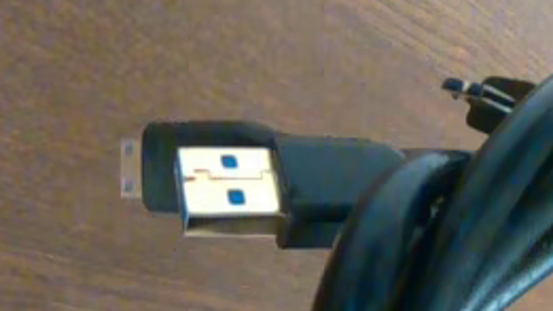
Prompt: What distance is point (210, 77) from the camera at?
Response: Around 25.6 cm.

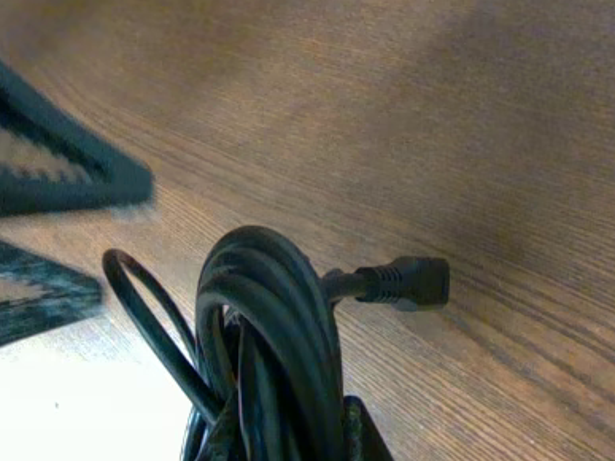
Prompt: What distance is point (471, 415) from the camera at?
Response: Around 19.9 cm.

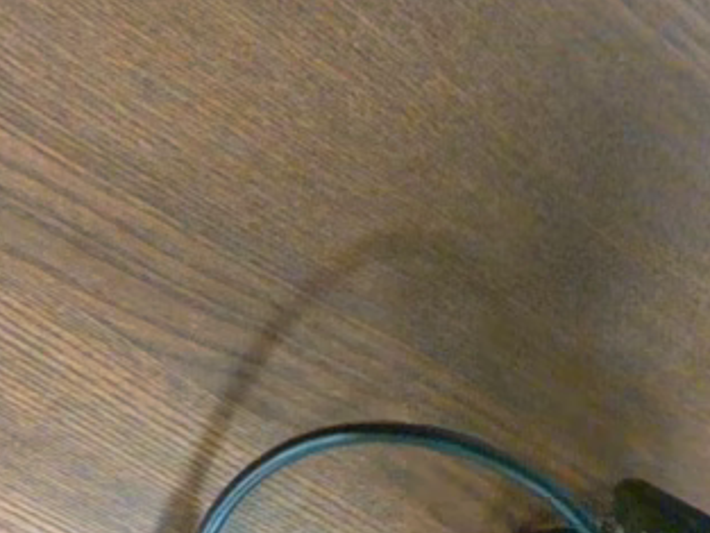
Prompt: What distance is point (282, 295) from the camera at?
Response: Around 21.9 cm.

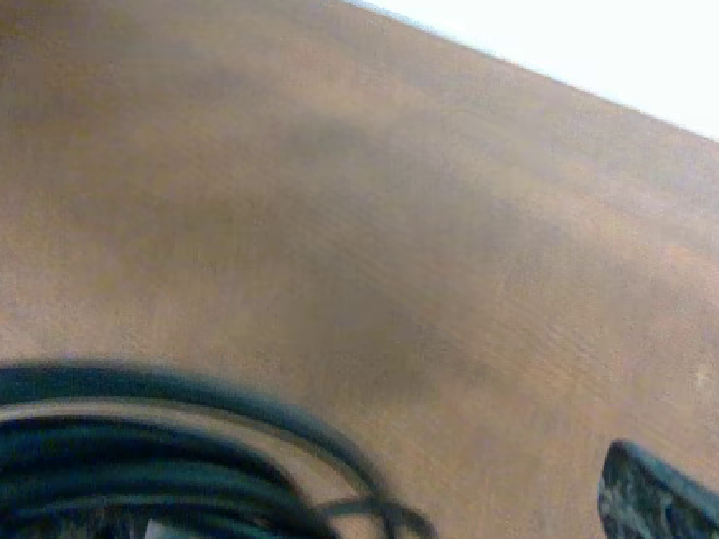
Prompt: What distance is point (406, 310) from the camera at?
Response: Around 29.2 cm.

